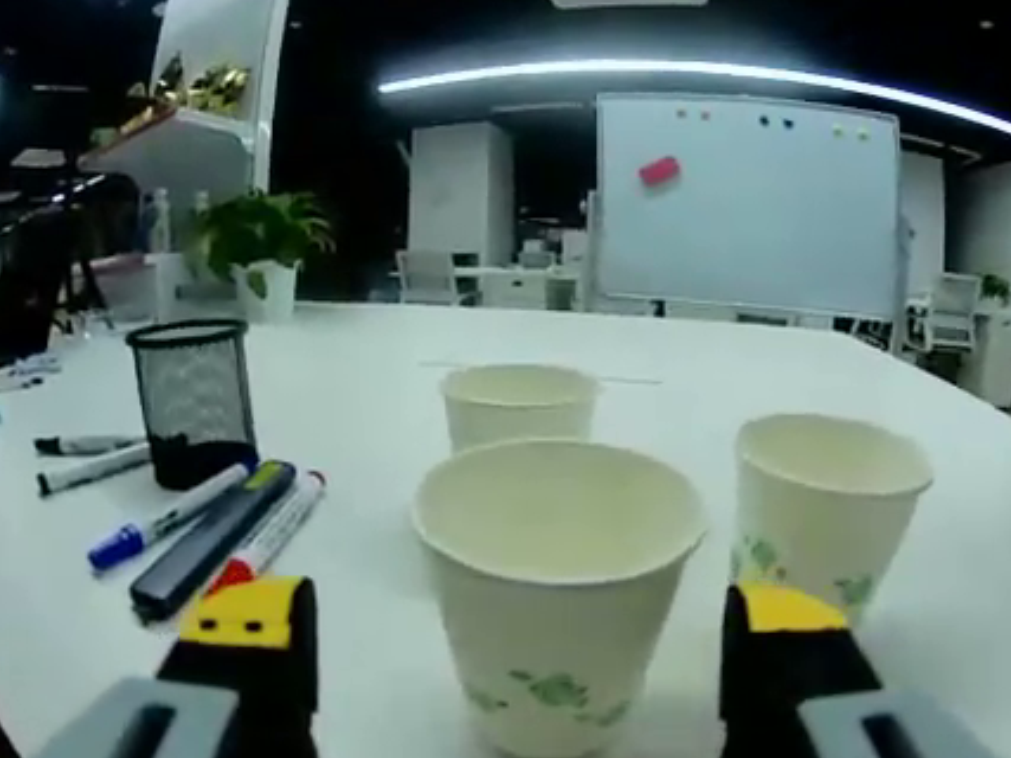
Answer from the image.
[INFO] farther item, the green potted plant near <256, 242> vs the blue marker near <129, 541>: the green potted plant
